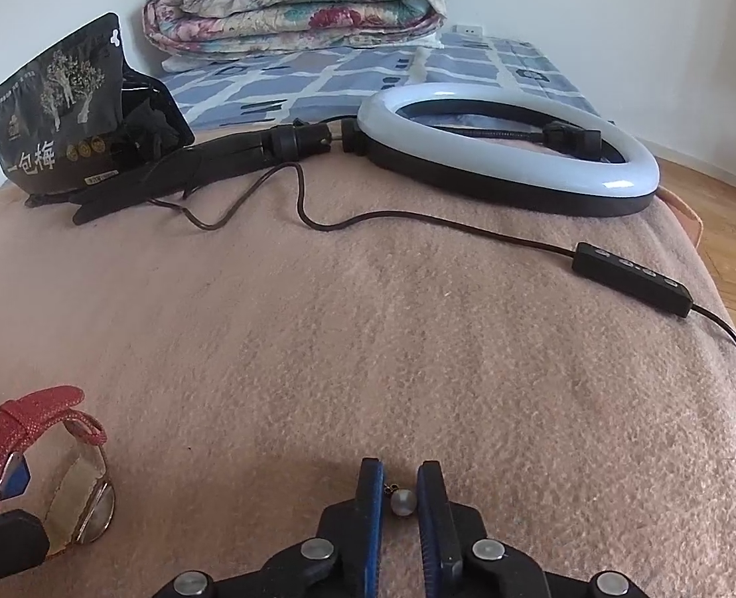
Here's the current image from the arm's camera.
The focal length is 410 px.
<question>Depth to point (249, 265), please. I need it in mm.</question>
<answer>around 204 mm</answer>
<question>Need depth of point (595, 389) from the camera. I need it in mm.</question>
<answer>around 138 mm</answer>
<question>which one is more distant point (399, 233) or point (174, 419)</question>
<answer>point (399, 233)</answer>
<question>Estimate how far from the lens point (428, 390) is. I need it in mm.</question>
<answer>around 143 mm</answer>
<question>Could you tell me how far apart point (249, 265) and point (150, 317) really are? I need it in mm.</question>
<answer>around 57 mm</answer>
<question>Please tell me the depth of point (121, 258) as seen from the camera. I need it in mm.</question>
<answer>around 225 mm</answer>
